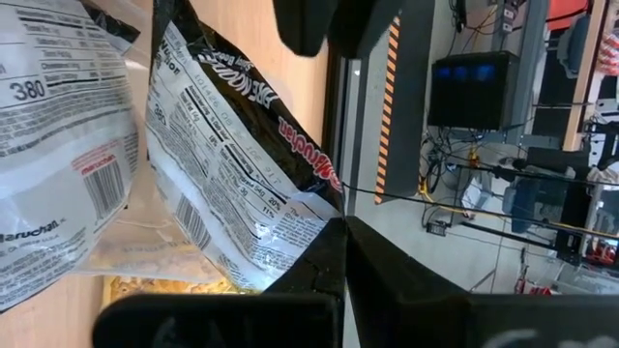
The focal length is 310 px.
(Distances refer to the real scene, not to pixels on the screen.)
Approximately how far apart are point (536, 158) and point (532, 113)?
18.16 inches

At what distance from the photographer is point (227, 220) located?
137 millimetres

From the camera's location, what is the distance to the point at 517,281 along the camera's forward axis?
4.956 metres

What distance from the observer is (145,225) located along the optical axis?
23.1 centimetres

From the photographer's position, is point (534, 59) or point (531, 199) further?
point (531, 199)

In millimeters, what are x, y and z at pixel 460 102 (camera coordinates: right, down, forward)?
(991, -488, 2067)

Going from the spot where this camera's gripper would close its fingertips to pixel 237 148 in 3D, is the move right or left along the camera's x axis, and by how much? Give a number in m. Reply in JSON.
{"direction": "left", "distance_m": 0.041}

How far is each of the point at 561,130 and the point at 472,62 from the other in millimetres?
680

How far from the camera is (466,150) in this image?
2.635 meters

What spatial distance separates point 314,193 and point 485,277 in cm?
445.4

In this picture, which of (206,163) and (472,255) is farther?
(472,255)

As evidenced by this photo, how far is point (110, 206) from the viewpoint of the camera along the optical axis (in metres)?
0.158

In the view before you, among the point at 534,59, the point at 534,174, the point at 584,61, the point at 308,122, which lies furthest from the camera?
the point at 534,174

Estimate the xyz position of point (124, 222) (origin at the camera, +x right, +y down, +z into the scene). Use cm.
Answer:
(-13.3, 3.3, 22.1)

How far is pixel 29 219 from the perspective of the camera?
0.355 ft

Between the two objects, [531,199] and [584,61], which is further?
[531,199]

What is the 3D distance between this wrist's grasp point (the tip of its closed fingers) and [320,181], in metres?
0.020

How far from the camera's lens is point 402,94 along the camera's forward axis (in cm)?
194.7

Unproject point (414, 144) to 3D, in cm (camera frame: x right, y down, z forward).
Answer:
(70.4, -21.8, 214.0)

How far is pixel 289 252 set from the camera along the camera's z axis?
0.413 feet

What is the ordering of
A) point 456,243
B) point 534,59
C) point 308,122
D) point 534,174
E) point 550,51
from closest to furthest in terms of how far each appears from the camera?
point 308,122 < point 534,59 < point 550,51 < point 534,174 < point 456,243

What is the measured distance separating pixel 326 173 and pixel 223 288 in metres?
0.176

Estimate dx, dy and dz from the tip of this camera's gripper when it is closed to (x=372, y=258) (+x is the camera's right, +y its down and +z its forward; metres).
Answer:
(0.004, 0.001, -0.036)

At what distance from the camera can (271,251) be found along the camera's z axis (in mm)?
129

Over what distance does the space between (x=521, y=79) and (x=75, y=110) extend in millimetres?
2383

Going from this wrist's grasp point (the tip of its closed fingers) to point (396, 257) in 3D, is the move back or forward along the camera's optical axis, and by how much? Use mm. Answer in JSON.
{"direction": "back", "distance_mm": 36}

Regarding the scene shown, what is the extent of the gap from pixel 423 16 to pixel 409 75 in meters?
0.380
